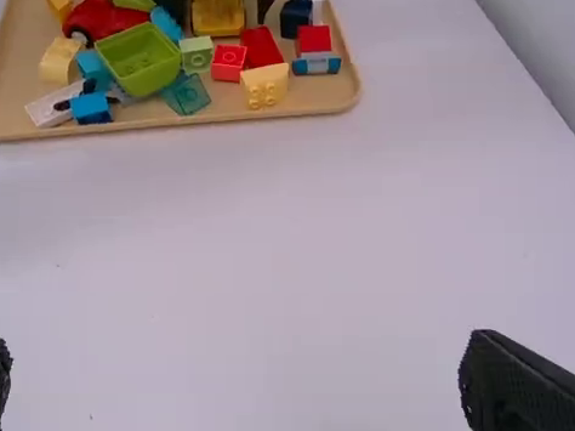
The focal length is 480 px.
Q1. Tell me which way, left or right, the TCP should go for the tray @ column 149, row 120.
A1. Left

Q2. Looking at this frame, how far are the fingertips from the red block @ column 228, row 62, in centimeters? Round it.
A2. 41 cm

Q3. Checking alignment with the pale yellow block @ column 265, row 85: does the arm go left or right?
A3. Right

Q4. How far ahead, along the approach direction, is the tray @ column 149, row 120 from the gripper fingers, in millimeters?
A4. 353 mm

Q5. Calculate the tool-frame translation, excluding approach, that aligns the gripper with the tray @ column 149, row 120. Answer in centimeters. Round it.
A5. Left 8 cm, down 7 cm

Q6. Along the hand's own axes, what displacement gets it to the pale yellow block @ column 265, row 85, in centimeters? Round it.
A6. Right 2 cm, down 4 cm, forward 37 cm

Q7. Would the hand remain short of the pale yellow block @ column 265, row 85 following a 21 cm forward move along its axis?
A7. Yes

